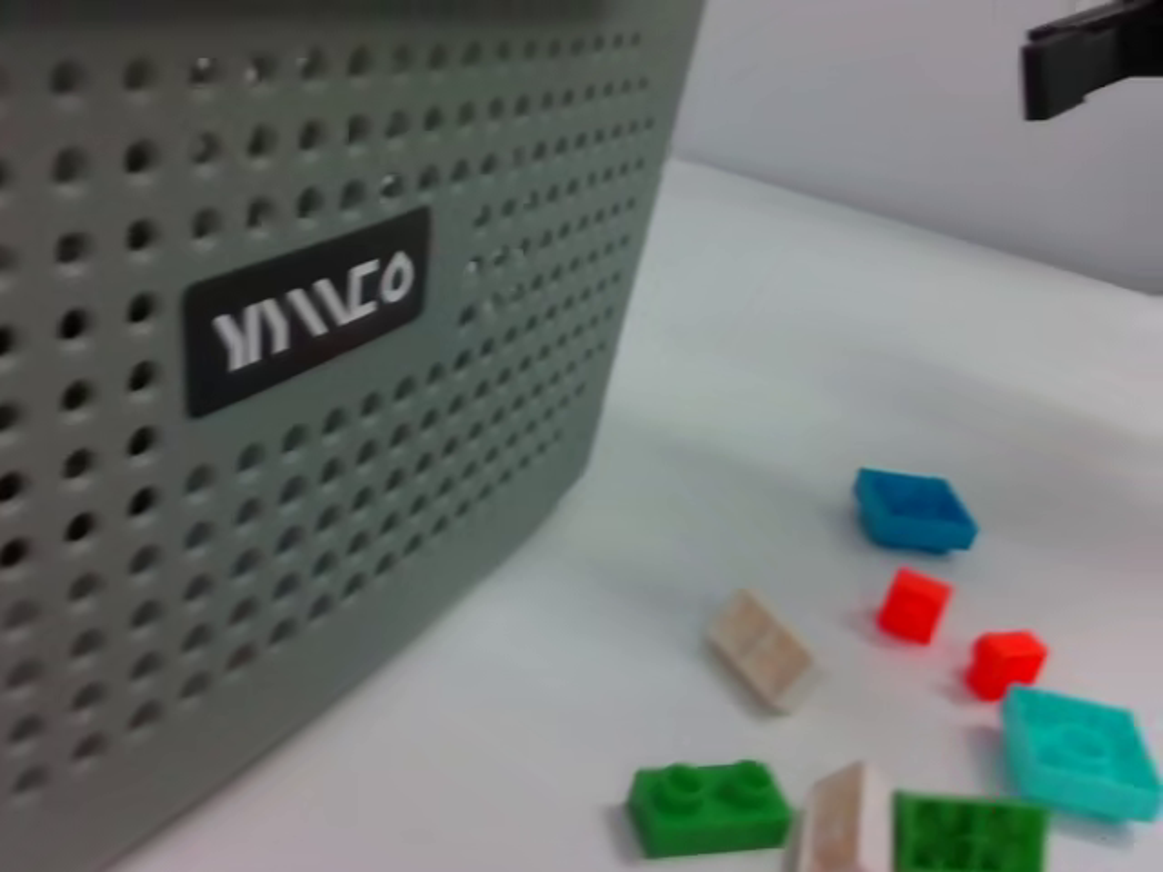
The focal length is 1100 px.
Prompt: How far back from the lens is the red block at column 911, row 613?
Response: 0.313 meters

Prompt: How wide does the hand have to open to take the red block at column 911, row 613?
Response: 0.015 meters

